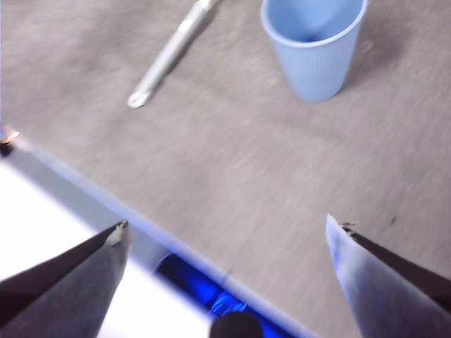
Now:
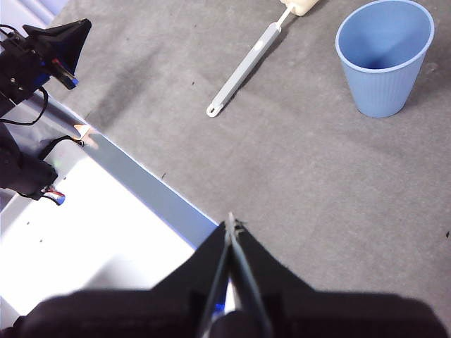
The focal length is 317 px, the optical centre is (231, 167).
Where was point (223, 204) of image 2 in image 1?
[153, 206]
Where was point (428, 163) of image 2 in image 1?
[368, 146]
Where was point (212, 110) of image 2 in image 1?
[135, 100]
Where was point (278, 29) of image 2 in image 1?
[205, 8]
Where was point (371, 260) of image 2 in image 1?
[316, 257]
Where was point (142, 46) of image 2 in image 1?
[53, 29]
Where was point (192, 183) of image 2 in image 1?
[116, 185]
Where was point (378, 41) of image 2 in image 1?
[310, 14]
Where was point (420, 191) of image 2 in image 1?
[362, 177]
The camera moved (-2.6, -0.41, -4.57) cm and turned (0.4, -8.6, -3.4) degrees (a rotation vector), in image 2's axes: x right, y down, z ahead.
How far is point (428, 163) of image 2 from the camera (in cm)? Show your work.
Match in image 1: (368, 146)
Lens distortion: small
Corrected for the turn = (368, 146) rotated by (-0.4, 8.6, 3.4) degrees = (430, 157)
Disparity in y = 157 - 163 = -6 px, too small to triangulate
Estimated depth ≈ 33.8 cm
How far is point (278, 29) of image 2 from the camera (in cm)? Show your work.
Match in image 1: (205, 8)
Lens distortion: small
Corrected for the turn = (205, 8) rotated by (-0.4, 8.6, 3.4) degrees = (262, 11)
Disparity in y = 11 - 29 = -18 px
Pixels from centre = 11 - 167 = -156 px
Depth = (focal length * move down - pixels from centre * move ahead) / disparity = (317 * (-0.41) - (-156) * (-4.57)) / (-18) = (-129.97 - 712.92) / (-18) = -842.89 / (-18) = 46.8 cm
